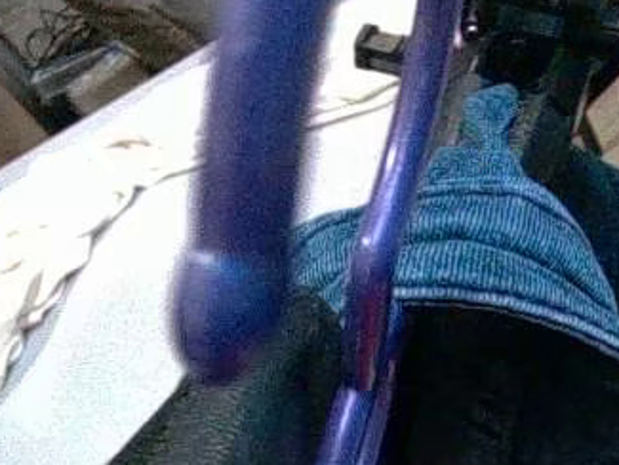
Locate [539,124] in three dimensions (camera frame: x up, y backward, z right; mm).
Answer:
(28, -194, 59)

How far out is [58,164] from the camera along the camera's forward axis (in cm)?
86.9

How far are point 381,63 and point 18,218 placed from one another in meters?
0.656

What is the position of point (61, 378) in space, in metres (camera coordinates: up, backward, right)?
(-0.109, -0.591, -0.181)

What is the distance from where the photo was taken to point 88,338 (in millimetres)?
609

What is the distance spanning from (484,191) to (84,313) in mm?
562

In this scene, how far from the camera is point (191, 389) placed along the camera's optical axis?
0.241 ft

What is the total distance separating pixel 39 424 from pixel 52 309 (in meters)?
0.138

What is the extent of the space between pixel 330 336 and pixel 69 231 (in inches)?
26.59

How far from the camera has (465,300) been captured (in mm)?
110

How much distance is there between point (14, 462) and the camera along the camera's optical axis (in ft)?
1.797

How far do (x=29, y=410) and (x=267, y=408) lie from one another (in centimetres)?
56.4

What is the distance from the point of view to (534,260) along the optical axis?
0.116m

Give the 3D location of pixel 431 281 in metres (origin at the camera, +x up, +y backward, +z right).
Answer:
(-0.008, -0.114, 0.018)

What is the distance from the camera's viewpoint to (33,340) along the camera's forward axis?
0.661 meters

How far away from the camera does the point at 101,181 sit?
75.2cm

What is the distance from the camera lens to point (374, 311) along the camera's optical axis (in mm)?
90
